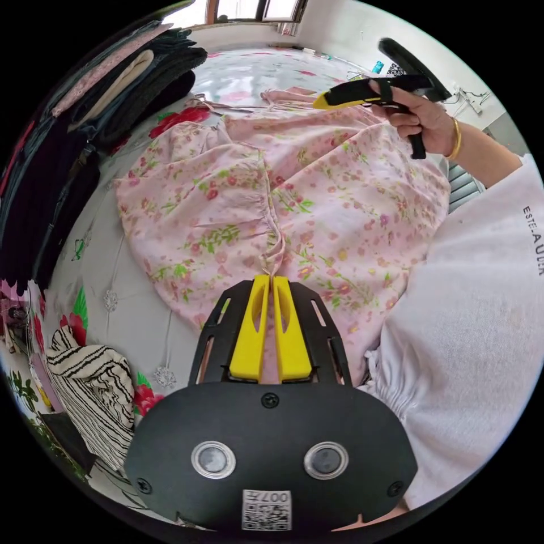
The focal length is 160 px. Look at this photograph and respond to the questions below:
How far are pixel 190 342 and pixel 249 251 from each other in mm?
143

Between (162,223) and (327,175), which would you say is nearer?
(162,223)

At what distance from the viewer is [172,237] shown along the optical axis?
196 millimetres

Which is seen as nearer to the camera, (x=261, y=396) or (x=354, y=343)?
(x=261, y=396)

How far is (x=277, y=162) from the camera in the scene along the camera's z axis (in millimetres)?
210

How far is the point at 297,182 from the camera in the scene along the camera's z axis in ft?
0.70

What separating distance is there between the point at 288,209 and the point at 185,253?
15.3cm

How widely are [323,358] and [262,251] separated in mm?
151

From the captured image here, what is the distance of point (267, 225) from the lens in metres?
0.20

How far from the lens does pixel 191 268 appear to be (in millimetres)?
191

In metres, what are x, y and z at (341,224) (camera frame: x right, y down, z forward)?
(0.089, -0.069, 0.193)

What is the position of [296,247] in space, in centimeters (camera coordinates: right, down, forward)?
(2.8, -3.5, 19.2)

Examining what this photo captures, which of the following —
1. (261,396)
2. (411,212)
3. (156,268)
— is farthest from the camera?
(411,212)

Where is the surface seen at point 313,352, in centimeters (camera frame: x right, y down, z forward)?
(1.8, 3.6, 6.9)

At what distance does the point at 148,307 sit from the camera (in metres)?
0.18

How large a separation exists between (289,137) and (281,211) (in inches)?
6.47

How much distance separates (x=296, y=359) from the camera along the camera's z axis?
0.216 feet

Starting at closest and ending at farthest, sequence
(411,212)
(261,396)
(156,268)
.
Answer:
(261,396), (156,268), (411,212)

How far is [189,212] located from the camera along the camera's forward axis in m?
0.19

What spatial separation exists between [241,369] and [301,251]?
6.10 inches

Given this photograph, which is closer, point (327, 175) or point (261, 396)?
point (261, 396)

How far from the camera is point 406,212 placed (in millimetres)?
212

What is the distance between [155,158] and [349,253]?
1.255ft
